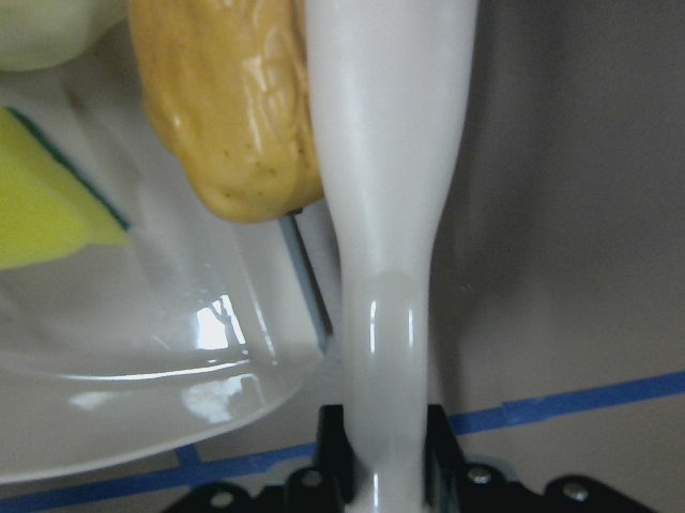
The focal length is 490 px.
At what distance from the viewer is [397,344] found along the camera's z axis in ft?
0.441

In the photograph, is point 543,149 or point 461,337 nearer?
point 543,149

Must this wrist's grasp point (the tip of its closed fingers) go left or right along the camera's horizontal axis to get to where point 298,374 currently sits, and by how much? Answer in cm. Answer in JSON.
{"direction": "left", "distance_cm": 3.1}

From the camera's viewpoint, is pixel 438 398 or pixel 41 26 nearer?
pixel 41 26

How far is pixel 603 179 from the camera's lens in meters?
0.174

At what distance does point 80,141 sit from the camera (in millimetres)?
180

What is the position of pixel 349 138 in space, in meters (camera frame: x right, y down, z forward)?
(0.000, -0.030, 0.128)

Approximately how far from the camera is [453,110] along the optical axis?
0.132 m

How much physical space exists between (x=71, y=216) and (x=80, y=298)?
0.042 metres

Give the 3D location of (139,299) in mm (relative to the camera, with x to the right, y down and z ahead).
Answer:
(-84, 19, 198)

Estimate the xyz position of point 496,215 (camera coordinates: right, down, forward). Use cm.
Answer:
(5.4, -1.4, 18.0)

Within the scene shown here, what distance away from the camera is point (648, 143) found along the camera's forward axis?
0.558 ft

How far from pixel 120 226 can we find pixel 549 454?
19.6 centimetres

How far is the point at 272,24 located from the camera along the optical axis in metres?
0.124

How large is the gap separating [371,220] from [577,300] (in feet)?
0.331

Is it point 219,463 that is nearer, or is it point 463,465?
point 463,465

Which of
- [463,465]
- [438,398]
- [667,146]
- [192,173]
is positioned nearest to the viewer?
[463,465]

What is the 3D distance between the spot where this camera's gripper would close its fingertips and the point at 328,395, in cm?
5.0

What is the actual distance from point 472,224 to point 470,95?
1.79 inches

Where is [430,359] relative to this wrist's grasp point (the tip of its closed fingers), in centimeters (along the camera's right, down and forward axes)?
(2.2, -1.7, 3.8)

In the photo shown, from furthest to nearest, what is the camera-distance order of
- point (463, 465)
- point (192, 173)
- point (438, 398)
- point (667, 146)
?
point (438, 398) > point (667, 146) > point (192, 173) > point (463, 465)

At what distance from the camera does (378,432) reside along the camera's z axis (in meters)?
0.134

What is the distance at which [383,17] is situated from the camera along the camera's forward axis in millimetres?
119

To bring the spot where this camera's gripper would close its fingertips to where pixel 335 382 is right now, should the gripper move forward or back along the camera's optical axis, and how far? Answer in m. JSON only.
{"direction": "forward", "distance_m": 0.043}

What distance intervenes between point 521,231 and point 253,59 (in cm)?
11.1

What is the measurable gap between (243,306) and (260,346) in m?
0.018

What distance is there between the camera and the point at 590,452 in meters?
0.204
